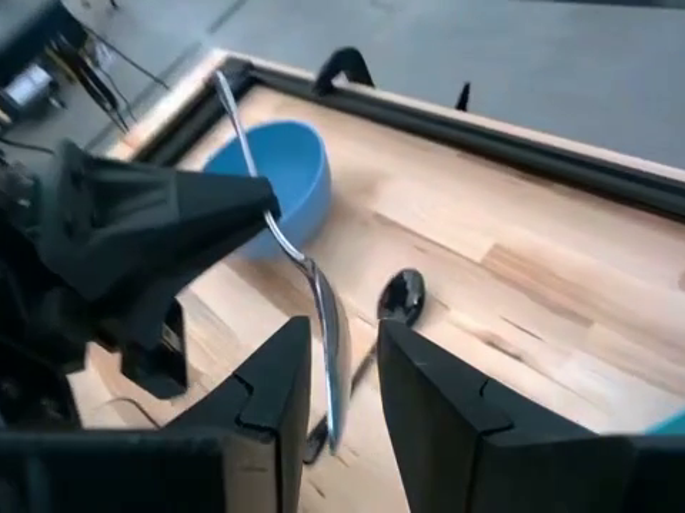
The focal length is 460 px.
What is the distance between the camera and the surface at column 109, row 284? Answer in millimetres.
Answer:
160 millimetres
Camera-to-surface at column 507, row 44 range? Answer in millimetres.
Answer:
1862 millimetres
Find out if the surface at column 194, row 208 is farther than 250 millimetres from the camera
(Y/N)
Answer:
N
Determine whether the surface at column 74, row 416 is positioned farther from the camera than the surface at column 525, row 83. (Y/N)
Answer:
N
